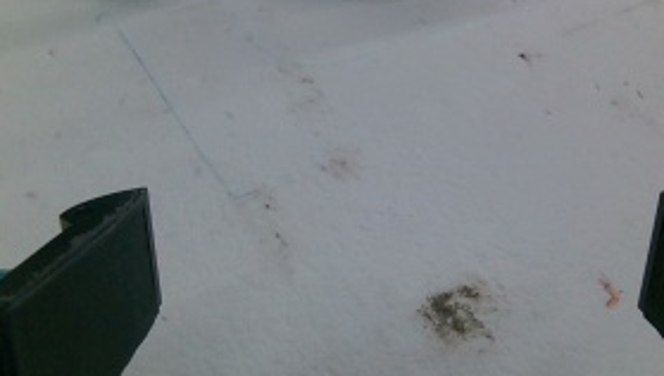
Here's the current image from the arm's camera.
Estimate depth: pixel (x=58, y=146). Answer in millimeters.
206 millimeters.
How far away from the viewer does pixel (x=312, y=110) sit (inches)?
9.0 inches.
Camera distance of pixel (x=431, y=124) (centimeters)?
22.5 centimeters.
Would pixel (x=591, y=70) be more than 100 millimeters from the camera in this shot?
Yes.
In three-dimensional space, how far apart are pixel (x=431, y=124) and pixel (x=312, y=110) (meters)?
0.053 meters.
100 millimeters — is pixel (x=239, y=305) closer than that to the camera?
No.
